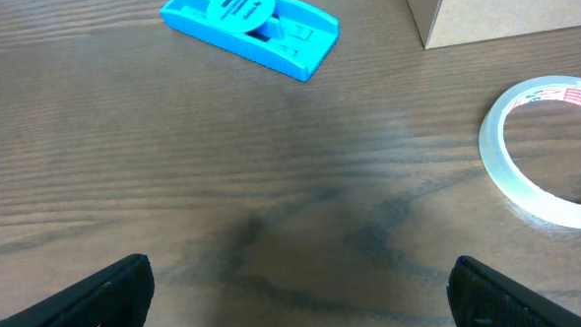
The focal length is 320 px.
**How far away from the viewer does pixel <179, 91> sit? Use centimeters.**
Approximately 24.6 cm.

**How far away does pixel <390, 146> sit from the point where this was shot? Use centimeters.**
Approximately 20.3 cm.

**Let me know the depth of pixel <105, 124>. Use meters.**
Approximately 0.243 m.

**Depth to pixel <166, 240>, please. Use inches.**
Approximately 7.8 in.

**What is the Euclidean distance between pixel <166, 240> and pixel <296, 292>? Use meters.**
Approximately 0.086 m.

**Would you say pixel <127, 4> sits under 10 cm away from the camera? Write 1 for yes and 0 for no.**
0

